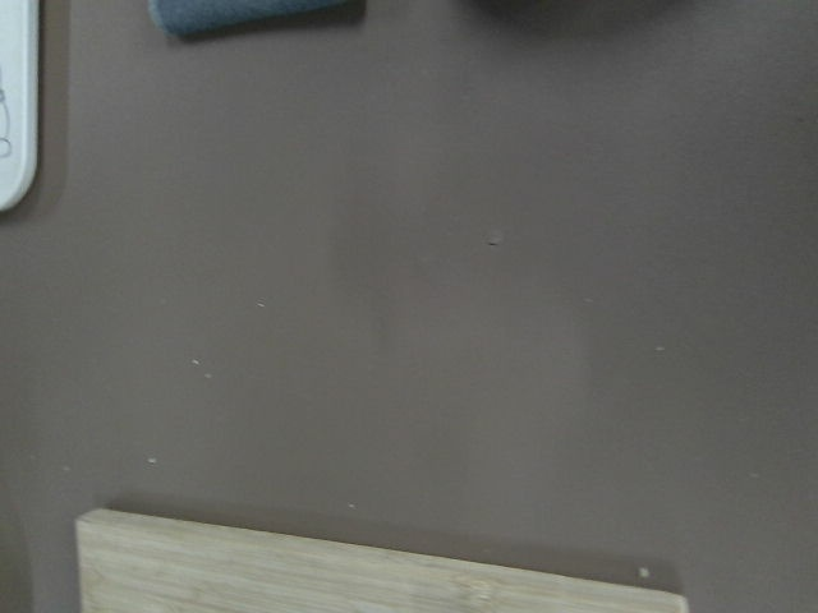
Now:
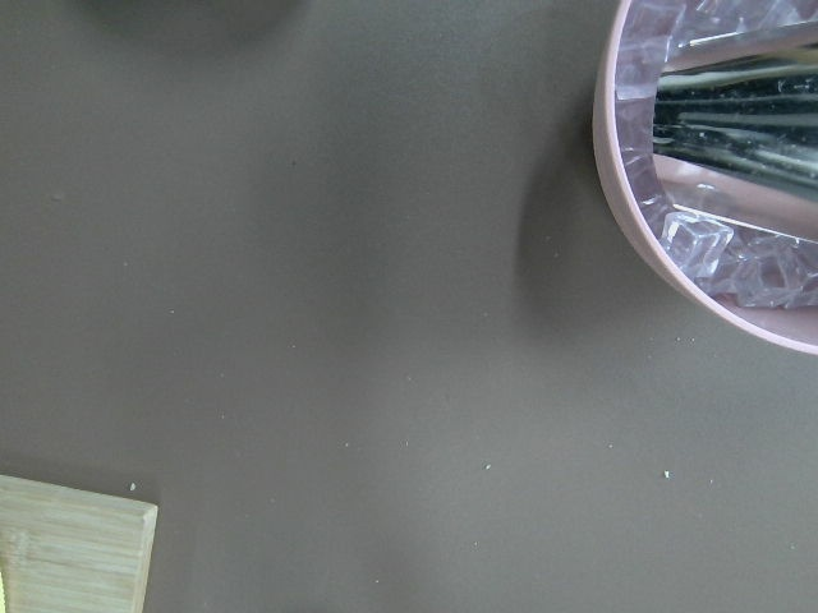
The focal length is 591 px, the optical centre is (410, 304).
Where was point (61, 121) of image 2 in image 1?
[485, 154]
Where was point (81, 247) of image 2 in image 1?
[531, 291]
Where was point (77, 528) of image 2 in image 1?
out of view
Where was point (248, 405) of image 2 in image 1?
[788, 458]
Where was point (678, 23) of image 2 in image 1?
out of view
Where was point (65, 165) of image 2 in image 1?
[498, 202]
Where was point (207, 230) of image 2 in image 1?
[687, 239]
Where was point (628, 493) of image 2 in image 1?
out of view
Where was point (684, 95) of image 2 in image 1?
out of view
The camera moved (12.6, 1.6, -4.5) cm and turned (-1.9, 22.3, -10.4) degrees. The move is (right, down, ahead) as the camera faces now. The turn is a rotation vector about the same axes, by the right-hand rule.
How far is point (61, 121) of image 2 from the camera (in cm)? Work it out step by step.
Same point in image 1: (485, 154)
Lens distortion: small
Corrected for the turn = (485, 154) rotated by (1.9, -22.3, 10.4) degrees = (281, 125)
Parallax in x = 281 − 61 = 220 px
Pixels from centre = 281 − 410 = -129 px
Depth = (focal length × move right − pixels from centre × move ahead) / parallax = (591 × 12.6 − (-129) × (-4.5)) / 220 = (7446.6 − 580.5) / 220 = 6866.1 / 220 = 31.2 cm
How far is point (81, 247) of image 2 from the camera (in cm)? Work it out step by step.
Same point in image 1: (531, 291)
Lens distortion: small
Corrected for the turn = (531, 291) rotated by (1.9, -22.3, 10.4) degrees = (301, 272)
Parallax in x = 301 − 81 = 220 px
Pixels from centre = 301 − 410 = -109 px
Depth = (focal length × move right − pixels from centre × move ahead) / parallax = (591 × 12.6 − (-109) × (-4.5)) / 220 = (7446.6 − 490.5) / 220 = 6956.1 / 220 = 31.6 cm
